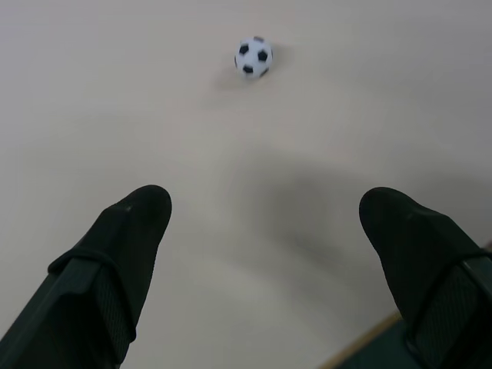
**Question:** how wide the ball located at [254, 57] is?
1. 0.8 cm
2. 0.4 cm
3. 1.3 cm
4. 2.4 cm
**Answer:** 4

